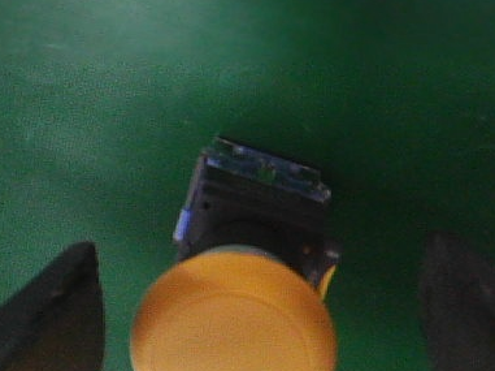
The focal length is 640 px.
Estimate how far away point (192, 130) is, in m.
0.184
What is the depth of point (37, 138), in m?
0.186
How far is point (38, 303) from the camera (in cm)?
9.0
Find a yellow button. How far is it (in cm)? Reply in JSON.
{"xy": [233, 339], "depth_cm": 11.5}
